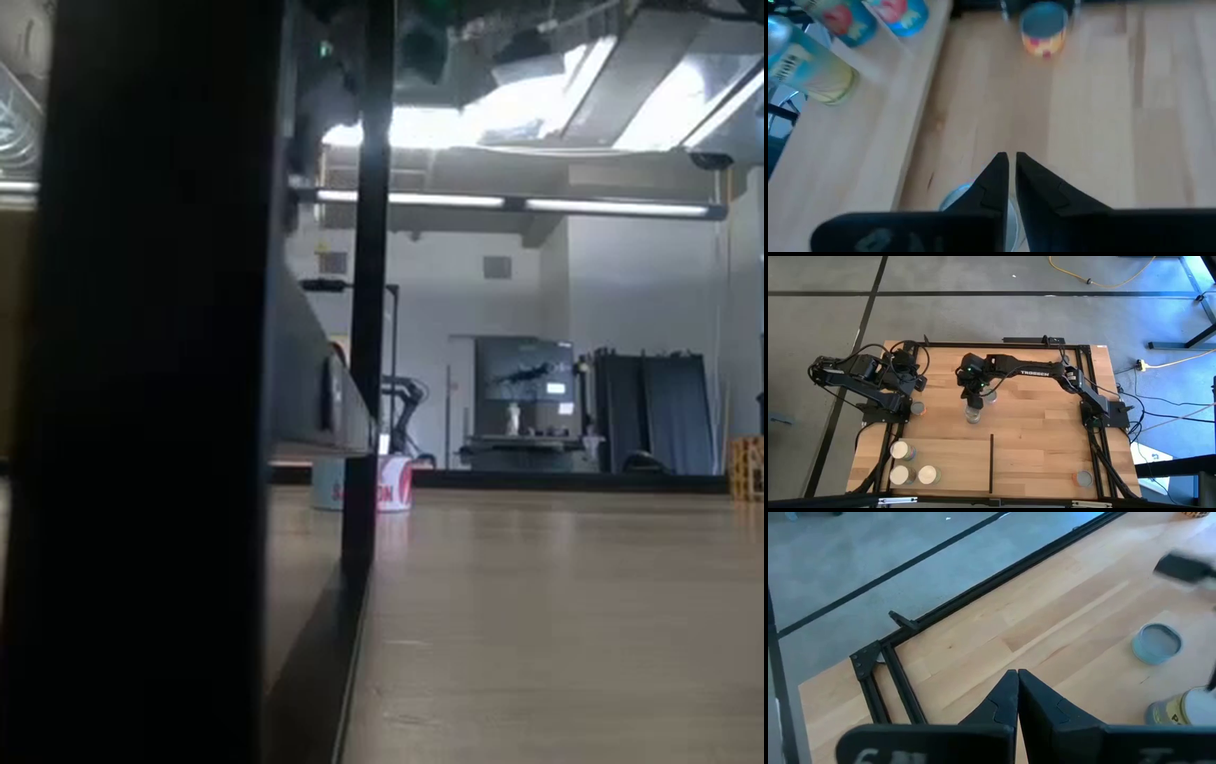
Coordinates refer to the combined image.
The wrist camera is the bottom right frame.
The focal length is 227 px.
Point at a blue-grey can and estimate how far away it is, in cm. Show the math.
Pixel: (1156, 643)
Edge pixels: (1139, 659), (1171, 628)
Size in pixels = √((1171 − 1139)² + (659 − 628)²) = 45 px
Real size ≈ 7.4 cm
Distance from the camera = focal length × real size ÷ size in pixels = 227 × 7.4 ÷ 45 = 37.3 cm
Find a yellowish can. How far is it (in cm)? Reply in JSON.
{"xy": [1183, 708], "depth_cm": 26.6}
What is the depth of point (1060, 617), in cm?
44.8
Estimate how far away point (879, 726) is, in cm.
3.5
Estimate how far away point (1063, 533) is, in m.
1.749
